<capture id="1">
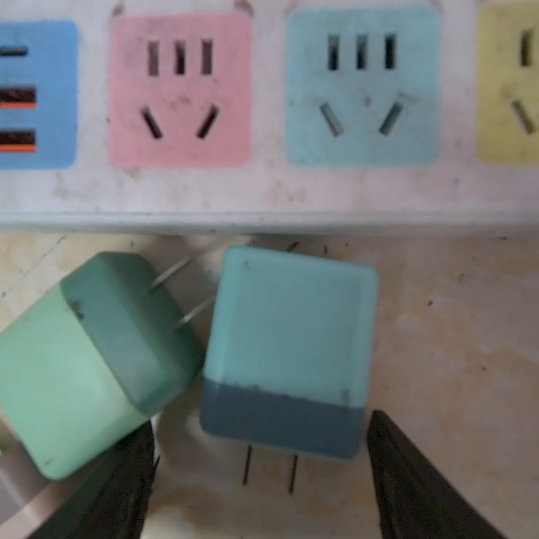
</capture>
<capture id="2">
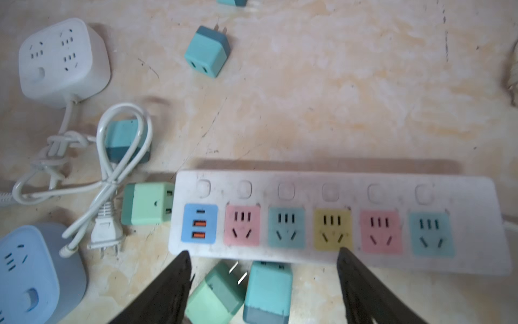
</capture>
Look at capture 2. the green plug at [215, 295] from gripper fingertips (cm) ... 10.9
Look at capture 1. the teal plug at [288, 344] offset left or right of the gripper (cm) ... right 0.9
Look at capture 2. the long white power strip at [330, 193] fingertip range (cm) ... 10.3
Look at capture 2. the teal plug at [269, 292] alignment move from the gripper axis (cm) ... right 0.8 and down 8.9
